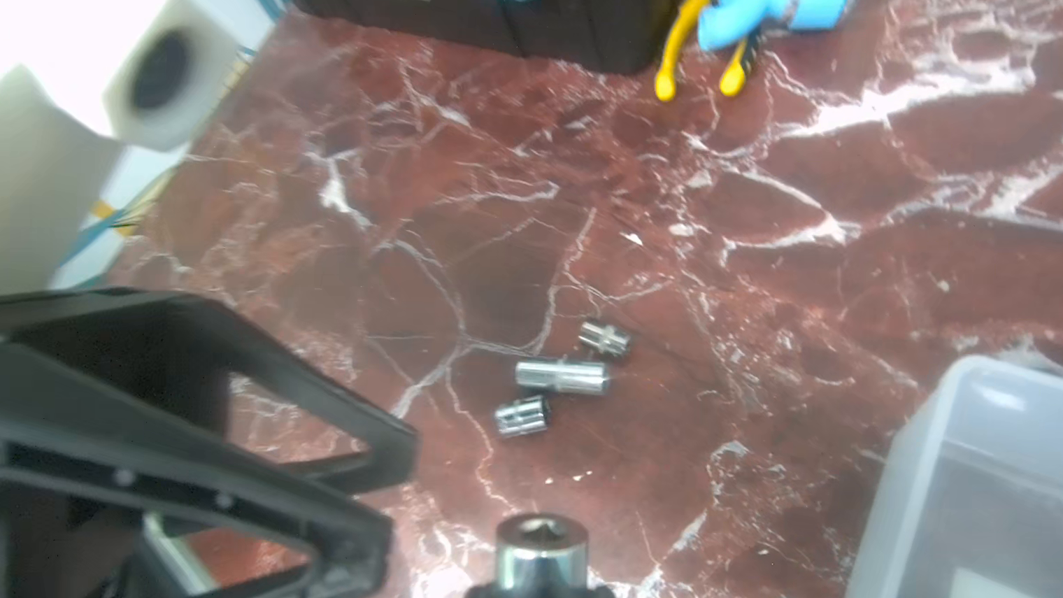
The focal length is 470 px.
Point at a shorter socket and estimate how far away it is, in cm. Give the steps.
Location: (521, 418)
Edge pixels: (495, 422), (549, 411)
Apparent span = √((549 - 495)² + (422 - 411)²) = 55 px
Physical span ≈ 3.1 cm
Distance from the camera = focal length · physical span / apparent span = 470 · 3.1 / 55 = 26.5 cm
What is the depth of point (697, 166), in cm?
27.8
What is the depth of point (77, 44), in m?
0.086
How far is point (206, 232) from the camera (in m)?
0.424
